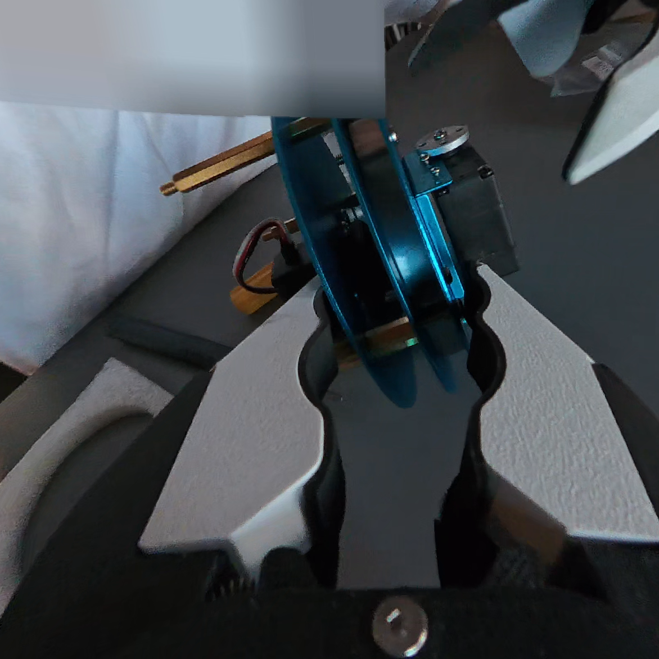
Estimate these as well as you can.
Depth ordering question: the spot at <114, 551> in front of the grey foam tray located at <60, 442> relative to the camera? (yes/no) Yes.
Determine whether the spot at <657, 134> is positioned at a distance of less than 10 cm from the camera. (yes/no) No.
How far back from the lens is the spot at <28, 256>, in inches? ~12.5 in.
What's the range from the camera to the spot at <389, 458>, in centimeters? ~18.8 cm.
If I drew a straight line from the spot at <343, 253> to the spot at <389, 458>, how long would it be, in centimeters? ~10.0 cm.
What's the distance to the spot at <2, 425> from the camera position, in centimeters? ~34.1 cm.
